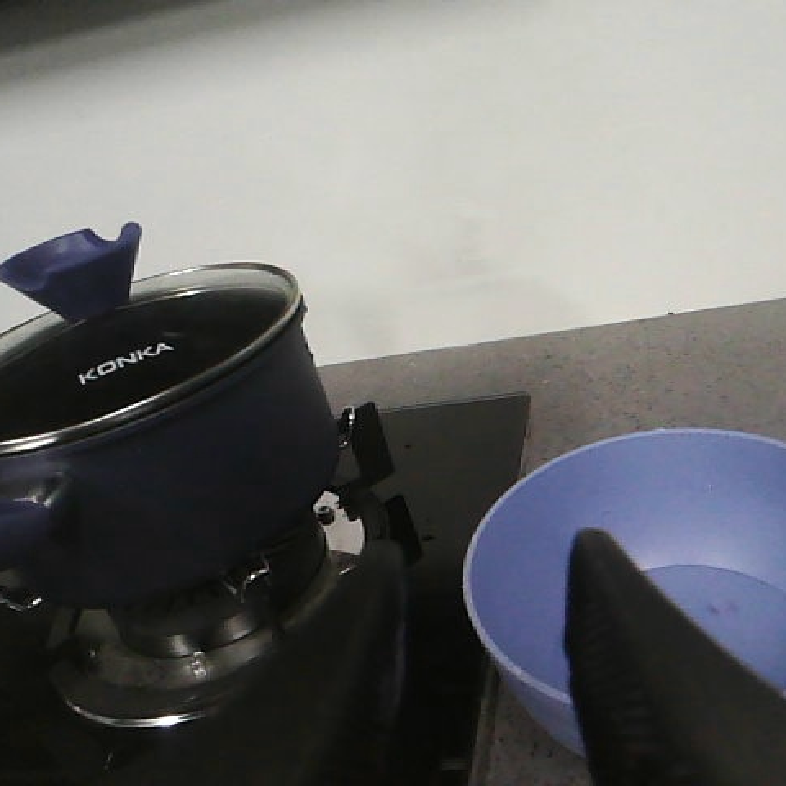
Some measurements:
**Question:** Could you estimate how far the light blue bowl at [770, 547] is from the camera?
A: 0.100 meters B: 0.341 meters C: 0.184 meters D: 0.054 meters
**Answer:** B

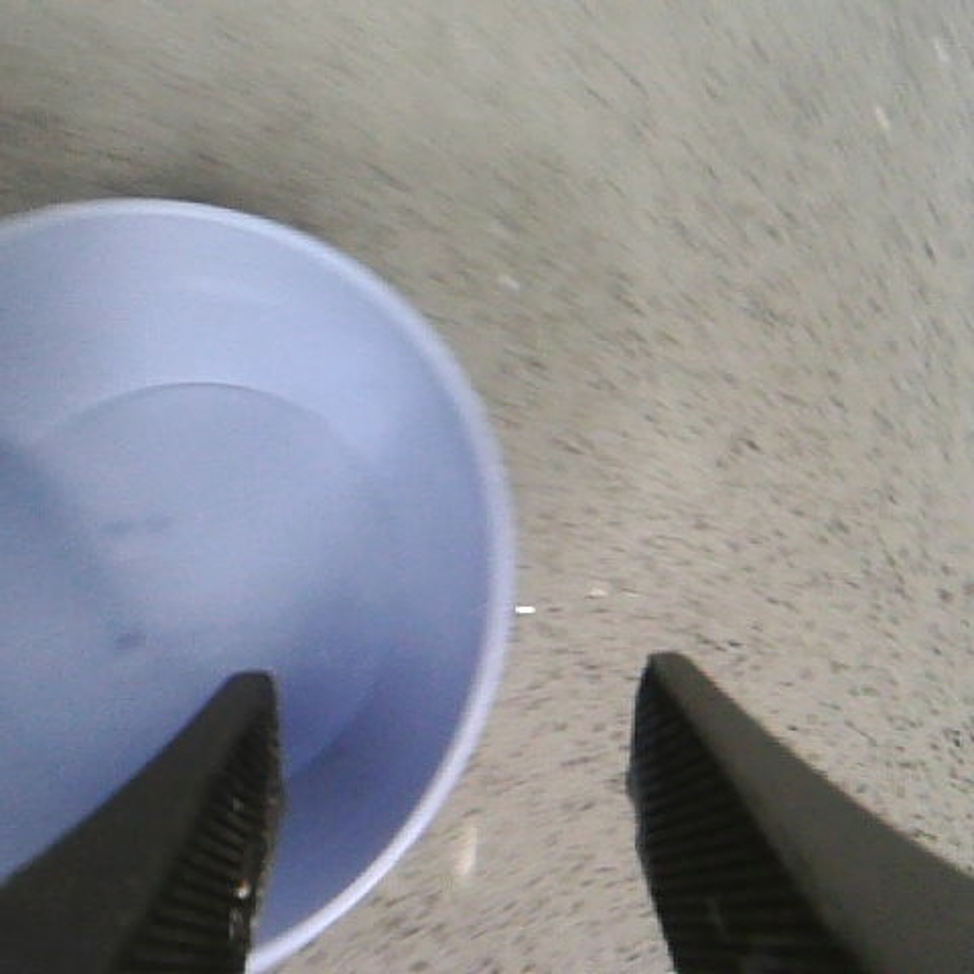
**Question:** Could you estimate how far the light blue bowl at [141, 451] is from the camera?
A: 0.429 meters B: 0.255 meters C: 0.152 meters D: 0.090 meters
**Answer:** B

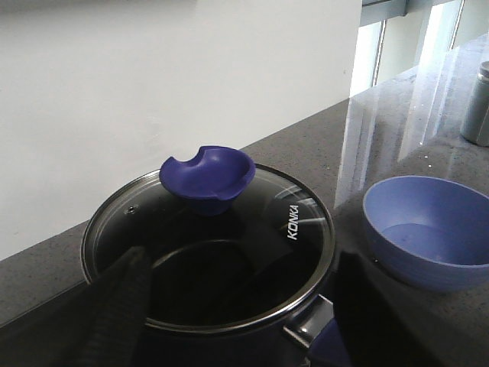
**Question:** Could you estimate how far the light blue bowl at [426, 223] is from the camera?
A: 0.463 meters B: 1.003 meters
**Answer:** A

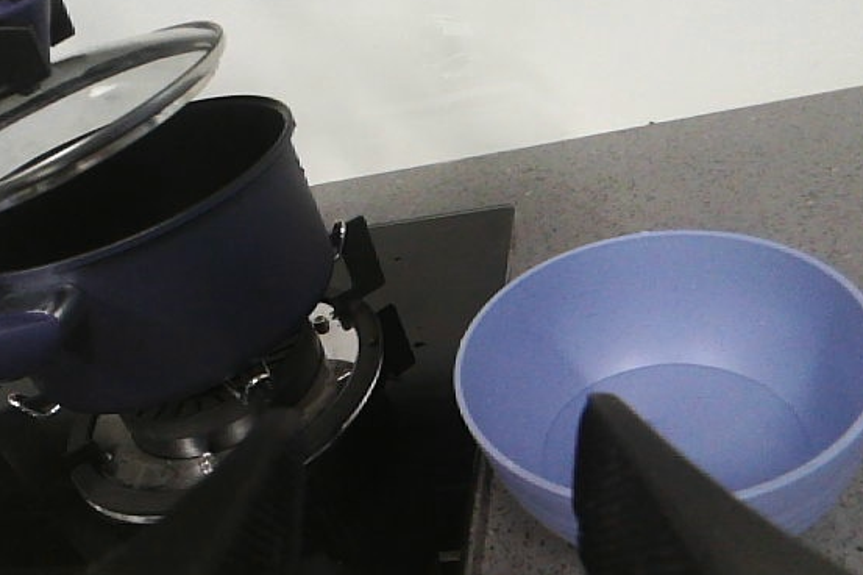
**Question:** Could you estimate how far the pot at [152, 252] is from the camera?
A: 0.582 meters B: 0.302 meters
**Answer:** B

